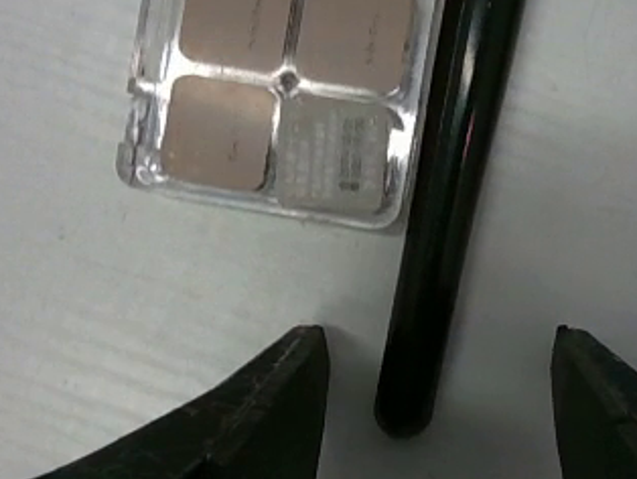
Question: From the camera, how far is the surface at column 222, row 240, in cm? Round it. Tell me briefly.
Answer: From the viewpoint of this photo, the surface at column 222, row 240 is 16 cm away.

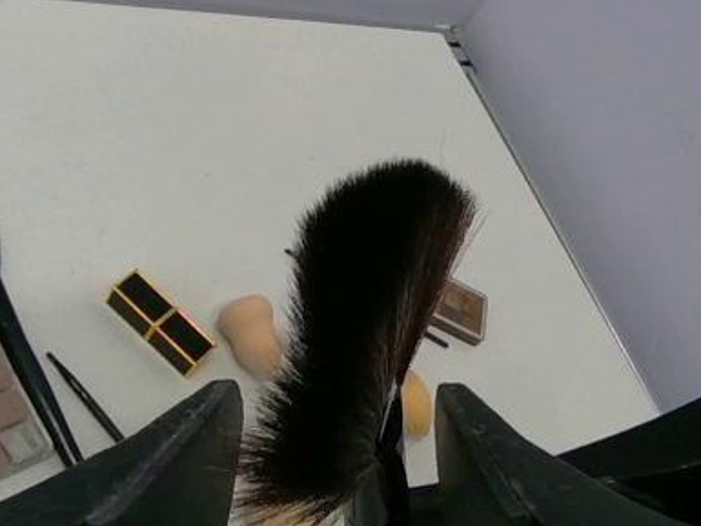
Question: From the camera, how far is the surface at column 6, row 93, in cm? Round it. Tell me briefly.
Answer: From the viewpoint of this photo, the surface at column 6, row 93 is 51 cm away.

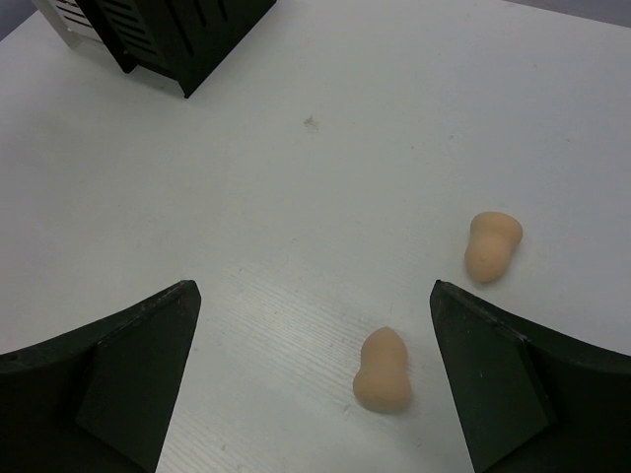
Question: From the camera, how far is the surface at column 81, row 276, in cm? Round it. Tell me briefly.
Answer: From the viewpoint of this photo, the surface at column 81, row 276 is 36 cm away.

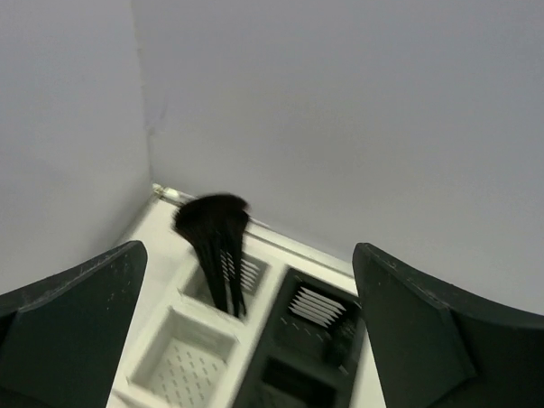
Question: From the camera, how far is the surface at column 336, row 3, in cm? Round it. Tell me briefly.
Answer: From the viewpoint of this photo, the surface at column 336, row 3 is 30 cm away.

